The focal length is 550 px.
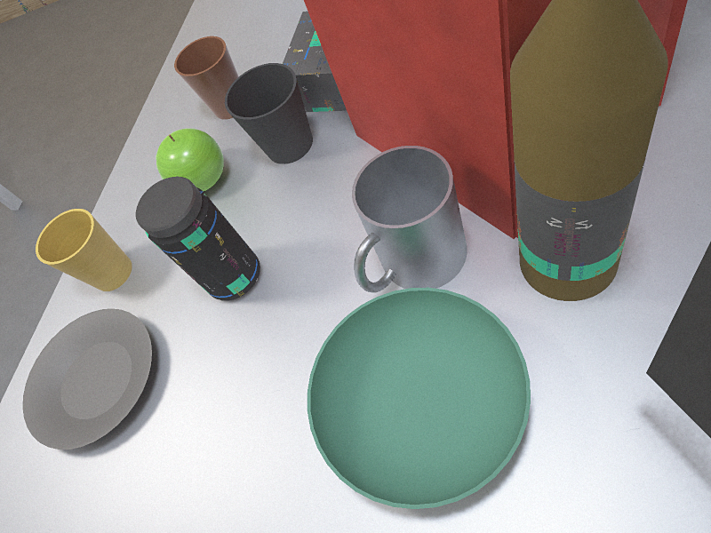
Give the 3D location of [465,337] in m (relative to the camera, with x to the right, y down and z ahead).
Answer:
(0.099, 0.064, 0.500)

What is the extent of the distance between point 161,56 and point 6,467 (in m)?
1.890

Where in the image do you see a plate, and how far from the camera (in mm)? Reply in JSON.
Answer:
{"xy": [87, 378], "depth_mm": 607}

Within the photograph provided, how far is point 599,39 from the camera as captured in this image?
0.953ft

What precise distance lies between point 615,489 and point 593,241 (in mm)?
190

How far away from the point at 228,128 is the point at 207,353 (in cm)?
32.9

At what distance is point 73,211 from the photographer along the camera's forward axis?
628 mm

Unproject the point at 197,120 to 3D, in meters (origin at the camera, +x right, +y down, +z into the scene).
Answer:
(-0.223, -0.207, 0.784)

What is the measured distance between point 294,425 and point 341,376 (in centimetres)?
6.6

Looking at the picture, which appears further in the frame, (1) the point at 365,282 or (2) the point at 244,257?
(2) the point at 244,257

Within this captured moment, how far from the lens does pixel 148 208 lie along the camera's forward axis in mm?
509

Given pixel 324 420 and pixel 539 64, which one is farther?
pixel 324 420

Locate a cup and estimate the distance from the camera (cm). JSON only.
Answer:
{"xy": [212, 77], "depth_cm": 69.8}

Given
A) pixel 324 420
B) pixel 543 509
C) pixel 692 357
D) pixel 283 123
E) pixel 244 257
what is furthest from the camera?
pixel 283 123

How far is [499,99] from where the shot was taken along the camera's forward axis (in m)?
0.403

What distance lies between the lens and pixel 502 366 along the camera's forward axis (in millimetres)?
471

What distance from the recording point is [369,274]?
579 mm

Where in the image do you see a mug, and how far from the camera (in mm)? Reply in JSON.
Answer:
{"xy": [406, 200], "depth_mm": 564}

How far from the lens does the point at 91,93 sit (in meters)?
2.134

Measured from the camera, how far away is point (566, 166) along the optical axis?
1.152ft
